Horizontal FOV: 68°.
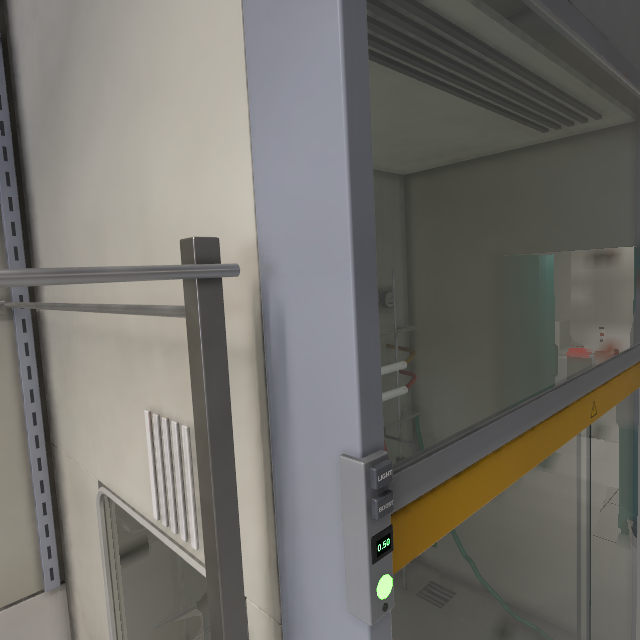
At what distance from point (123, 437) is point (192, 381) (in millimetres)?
368

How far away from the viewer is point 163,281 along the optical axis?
518 millimetres

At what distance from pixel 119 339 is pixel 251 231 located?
0.332m

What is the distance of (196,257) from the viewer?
0.335 meters

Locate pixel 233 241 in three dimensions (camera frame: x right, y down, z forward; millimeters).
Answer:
(-76, -69, 413)

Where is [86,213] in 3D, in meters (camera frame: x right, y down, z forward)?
(-0.332, -0.151, 0.671)

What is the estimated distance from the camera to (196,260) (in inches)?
13.18

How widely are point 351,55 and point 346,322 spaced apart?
175 mm

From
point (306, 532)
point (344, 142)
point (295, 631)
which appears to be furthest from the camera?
point (295, 631)

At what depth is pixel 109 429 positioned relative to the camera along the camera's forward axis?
694 mm

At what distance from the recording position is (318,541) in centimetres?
37.0

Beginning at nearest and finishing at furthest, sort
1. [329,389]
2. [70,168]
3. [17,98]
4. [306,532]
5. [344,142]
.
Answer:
[344,142] < [329,389] < [306,532] < [70,168] < [17,98]

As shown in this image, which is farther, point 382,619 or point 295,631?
point 295,631

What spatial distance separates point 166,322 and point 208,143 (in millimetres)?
201

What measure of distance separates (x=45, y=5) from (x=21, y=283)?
27.27 inches

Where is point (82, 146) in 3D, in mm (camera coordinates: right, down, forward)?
(-329, -241, 656)

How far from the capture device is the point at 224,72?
1.303ft

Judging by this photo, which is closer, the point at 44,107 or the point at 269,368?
the point at 269,368

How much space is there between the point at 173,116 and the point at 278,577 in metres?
0.444

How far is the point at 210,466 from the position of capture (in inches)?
13.73

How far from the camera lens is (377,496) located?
329 mm

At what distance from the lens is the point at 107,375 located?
677 millimetres
